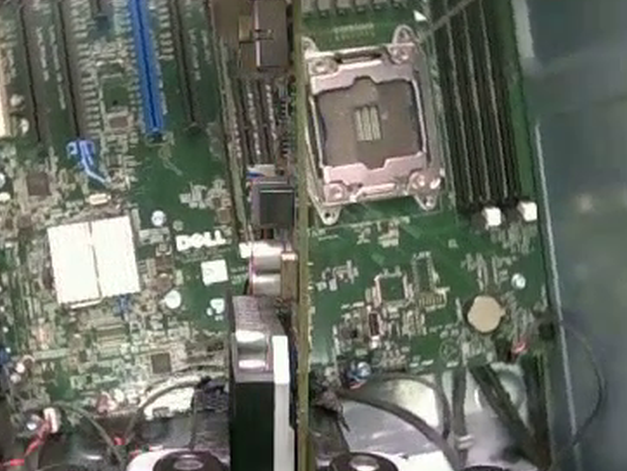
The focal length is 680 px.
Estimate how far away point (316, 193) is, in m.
0.374
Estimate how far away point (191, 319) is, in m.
0.373
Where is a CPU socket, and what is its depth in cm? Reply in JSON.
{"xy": [373, 122], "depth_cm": 37.6}
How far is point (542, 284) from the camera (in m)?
0.385
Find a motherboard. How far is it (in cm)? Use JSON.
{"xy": [115, 134], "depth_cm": 36.9}
